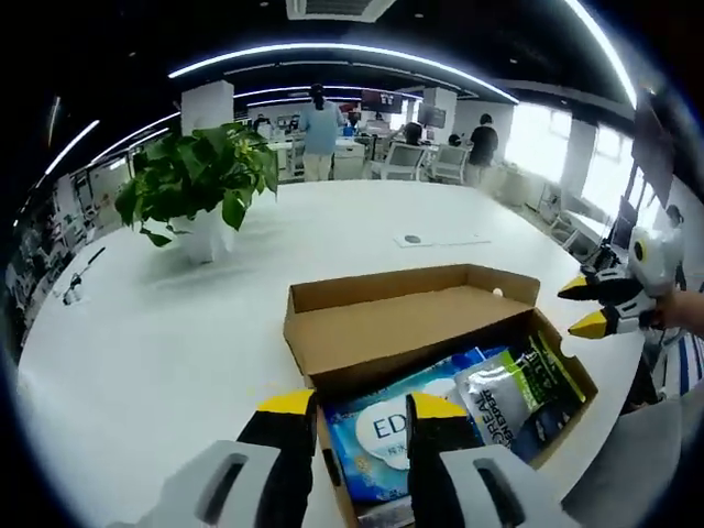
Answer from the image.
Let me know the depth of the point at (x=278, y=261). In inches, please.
17.4 inches
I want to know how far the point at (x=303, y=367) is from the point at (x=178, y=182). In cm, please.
36.0 centimeters
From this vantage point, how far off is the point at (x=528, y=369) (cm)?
19.2 centimeters
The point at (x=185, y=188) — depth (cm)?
27.7 centimeters
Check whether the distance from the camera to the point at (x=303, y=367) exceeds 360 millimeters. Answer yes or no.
no
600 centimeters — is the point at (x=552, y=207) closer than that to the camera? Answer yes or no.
yes
